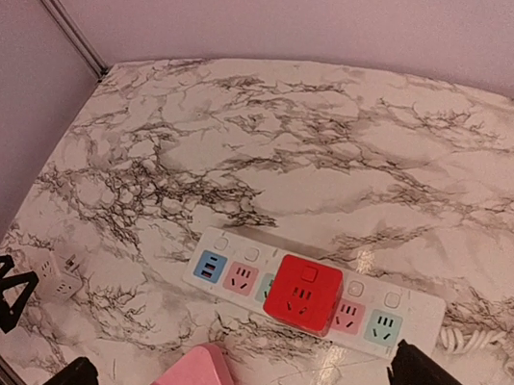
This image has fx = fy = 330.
If the white plug located at column 61, row 281 were picked up and set down at the long white power strip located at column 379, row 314, it would have traveled across the image to the right.
For the red cube plug located at column 304, row 295 to get to the white plug located at column 61, row 281, it must be dragged across the image to the left.
Pushing the white plug located at column 61, row 281 to the red cube plug located at column 304, row 295 moves it, in depth from the camera, closer
